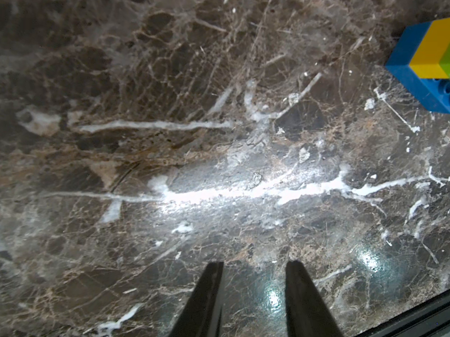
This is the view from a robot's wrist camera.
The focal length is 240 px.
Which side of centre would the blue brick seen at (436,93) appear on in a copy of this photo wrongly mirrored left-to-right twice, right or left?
right
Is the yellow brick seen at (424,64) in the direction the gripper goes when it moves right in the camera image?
yes
